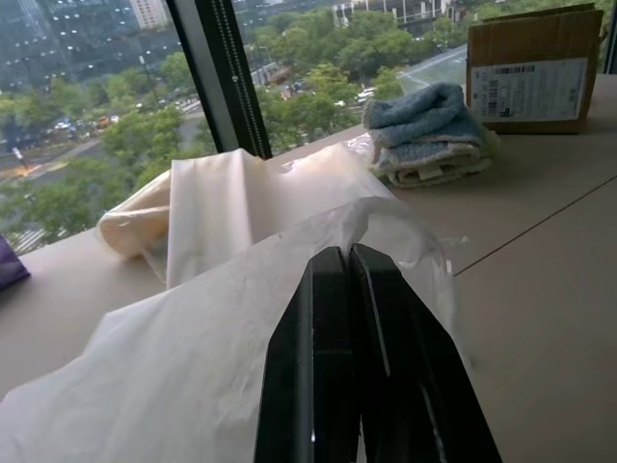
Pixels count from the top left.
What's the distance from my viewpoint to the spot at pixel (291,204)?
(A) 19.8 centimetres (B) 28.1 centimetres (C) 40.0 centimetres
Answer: (C) 40.0 centimetres
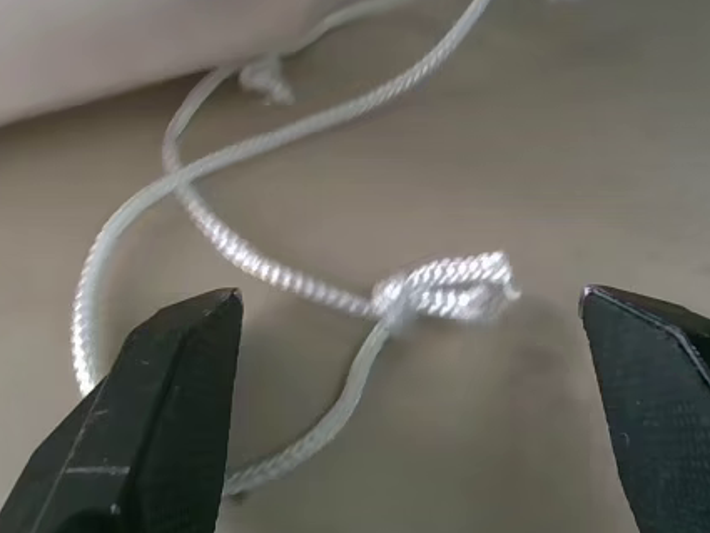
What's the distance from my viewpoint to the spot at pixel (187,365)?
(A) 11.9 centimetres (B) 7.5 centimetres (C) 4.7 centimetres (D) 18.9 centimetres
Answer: (B) 7.5 centimetres
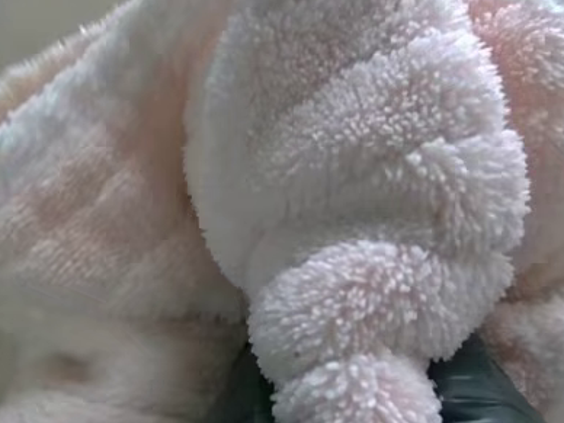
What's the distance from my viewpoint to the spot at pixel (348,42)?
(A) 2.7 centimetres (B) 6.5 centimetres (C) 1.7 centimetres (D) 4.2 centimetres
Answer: (B) 6.5 centimetres
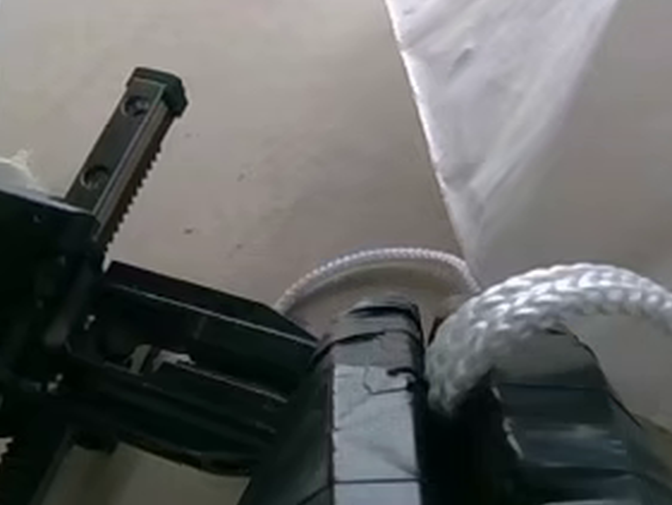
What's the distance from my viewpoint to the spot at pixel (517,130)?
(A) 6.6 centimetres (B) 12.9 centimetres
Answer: (B) 12.9 centimetres
